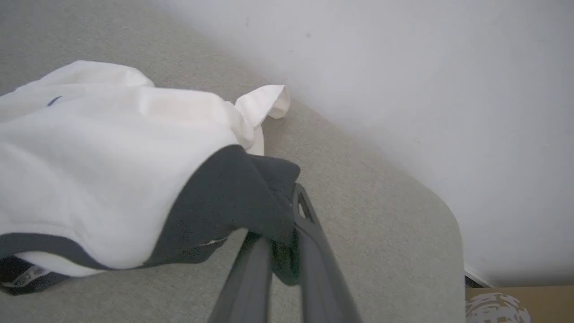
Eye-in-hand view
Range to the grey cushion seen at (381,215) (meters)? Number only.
0.317
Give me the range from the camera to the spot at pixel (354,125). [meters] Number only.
0.506
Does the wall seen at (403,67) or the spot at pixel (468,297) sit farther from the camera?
spot at pixel (468,297)
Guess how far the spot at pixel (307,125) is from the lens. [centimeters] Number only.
35.4
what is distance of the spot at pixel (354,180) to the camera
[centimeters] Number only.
33.1
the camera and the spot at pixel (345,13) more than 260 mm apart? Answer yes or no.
Yes.
